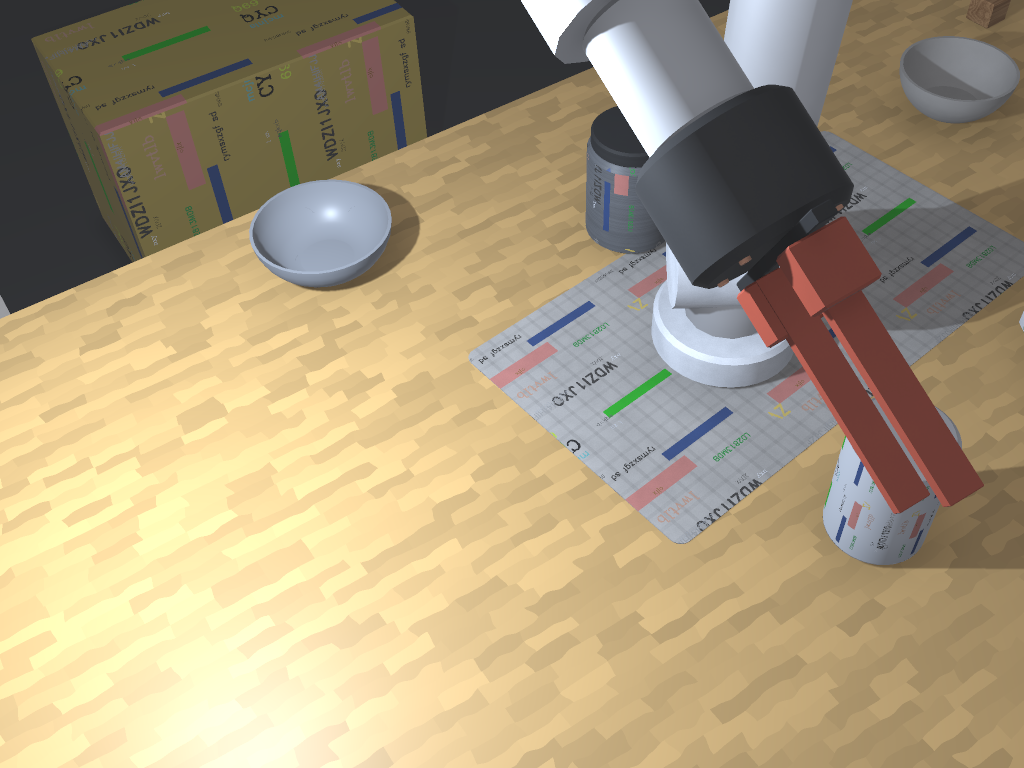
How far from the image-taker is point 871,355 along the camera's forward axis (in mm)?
420

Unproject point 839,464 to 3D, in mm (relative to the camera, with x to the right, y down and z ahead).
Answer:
(228, 56, 792)

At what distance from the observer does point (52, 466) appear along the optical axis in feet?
2.98

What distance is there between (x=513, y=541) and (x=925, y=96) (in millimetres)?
631

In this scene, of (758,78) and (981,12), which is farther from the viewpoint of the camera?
(981,12)

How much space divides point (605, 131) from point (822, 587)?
0.42 metres

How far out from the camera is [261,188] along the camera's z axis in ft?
7.34

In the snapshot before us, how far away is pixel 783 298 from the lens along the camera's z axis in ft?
1.54

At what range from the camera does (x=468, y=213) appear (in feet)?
3.58

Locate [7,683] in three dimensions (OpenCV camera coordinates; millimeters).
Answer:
(-348, 207, 784)

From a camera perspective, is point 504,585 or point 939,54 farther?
point 939,54

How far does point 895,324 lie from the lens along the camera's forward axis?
975mm

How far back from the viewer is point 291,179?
2264mm

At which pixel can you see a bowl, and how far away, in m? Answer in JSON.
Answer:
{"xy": [321, 232], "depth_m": 1.073}

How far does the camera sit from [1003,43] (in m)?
1.25

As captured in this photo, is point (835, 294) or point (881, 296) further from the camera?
point (881, 296)

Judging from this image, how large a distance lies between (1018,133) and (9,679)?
3.389 ft

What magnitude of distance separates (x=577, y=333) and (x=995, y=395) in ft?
1.13
